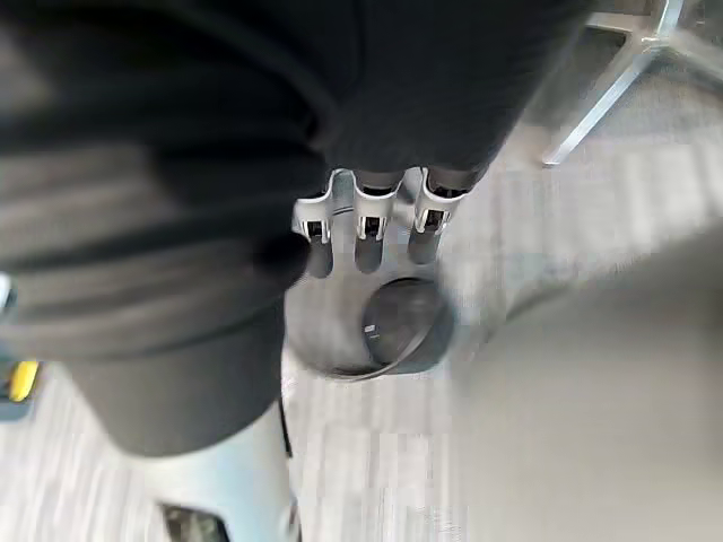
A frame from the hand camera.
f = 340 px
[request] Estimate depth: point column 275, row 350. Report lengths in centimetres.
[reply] 6.7 centimetres
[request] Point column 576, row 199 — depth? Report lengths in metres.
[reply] 0.547 metres
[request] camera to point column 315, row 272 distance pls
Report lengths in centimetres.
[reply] 15.7 centimetres
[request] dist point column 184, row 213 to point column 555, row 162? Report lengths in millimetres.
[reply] 670 millimetres
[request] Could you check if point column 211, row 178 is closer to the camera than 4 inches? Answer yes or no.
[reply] Yes
